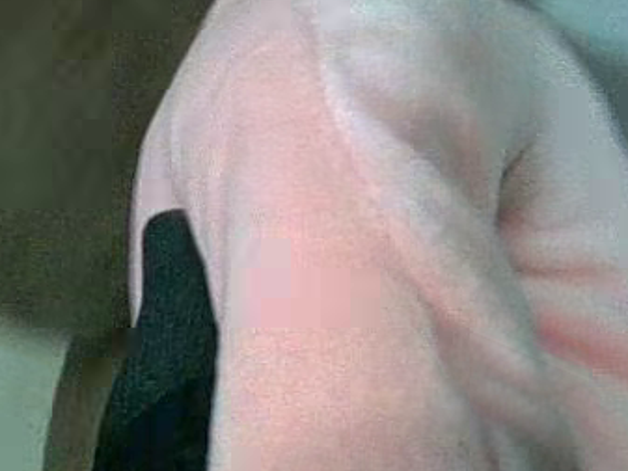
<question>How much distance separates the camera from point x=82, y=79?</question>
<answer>529mm</answer>
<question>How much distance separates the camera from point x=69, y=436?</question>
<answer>641mm</answer>
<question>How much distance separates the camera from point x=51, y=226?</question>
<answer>566mm</answer>
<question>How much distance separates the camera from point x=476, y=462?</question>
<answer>74mm</answer>
